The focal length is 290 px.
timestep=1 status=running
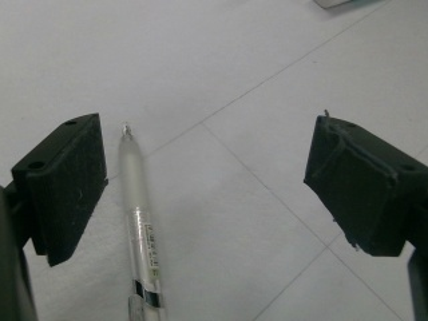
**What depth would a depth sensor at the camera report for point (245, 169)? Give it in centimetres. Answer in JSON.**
{"result_cm": 15.8}

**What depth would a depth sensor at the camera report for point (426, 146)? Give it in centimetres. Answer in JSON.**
{"result_cm": 17.5}

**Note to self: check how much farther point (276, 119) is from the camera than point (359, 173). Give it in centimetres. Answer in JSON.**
{"result_cm": 9.6}

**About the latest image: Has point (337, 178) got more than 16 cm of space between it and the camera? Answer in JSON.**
{"result": false}

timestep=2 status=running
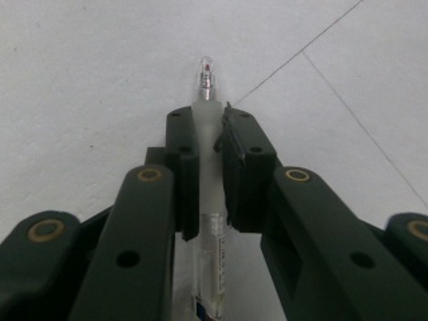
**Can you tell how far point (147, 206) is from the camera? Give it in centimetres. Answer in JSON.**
{"result_cm": 6.6}

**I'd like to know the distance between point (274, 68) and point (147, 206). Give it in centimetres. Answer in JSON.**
{"result_cm": 7.4}

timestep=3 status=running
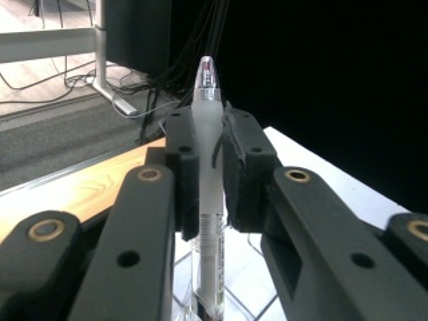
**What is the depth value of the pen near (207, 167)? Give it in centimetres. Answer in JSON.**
{"result_cm": 10.1}

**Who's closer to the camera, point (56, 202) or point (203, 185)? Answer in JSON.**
{"result": "point (203, 185)"}

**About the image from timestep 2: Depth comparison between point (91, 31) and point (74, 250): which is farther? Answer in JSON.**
{"result": "point (91, 31)"}

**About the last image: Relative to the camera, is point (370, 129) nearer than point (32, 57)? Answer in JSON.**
{"result": true}

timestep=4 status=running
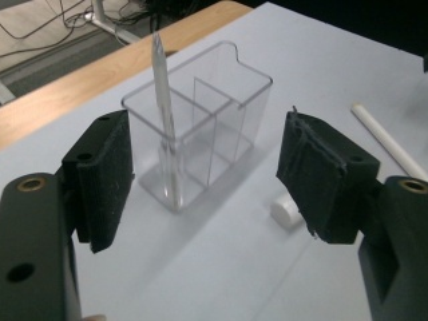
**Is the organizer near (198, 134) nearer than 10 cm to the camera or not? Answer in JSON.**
{"result": false}

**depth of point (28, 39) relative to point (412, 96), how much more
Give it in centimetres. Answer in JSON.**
{"result_cm": 117.4}

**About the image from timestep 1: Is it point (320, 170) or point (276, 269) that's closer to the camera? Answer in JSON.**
{"result": "point (320, 170)"}

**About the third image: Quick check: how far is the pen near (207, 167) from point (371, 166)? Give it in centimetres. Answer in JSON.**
{"result_cm": 117.1}

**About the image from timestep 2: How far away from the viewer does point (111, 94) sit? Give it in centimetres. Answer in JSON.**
{"result_cm": 10.4}

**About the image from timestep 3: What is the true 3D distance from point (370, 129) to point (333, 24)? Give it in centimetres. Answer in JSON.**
{"result_cm": 39.3}

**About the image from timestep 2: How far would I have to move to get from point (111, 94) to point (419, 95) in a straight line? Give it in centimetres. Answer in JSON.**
{"result_cm": 11.6}

